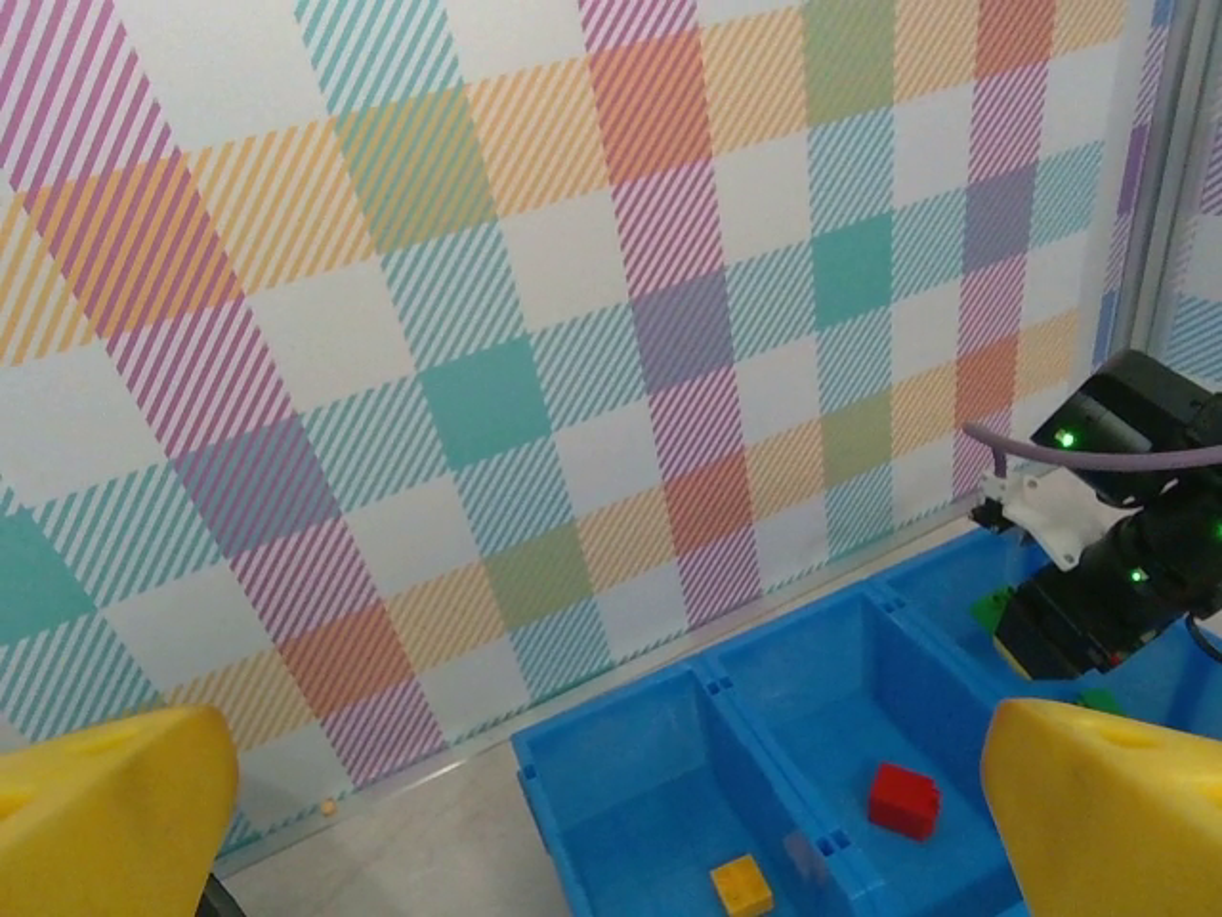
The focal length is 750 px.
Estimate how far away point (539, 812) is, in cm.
48.8
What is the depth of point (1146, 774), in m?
0.069
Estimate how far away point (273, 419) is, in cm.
51.8
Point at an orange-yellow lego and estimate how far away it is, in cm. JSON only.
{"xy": [741, 885], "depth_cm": 51.0}
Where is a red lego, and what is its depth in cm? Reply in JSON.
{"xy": [904, 799], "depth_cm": 52.3}
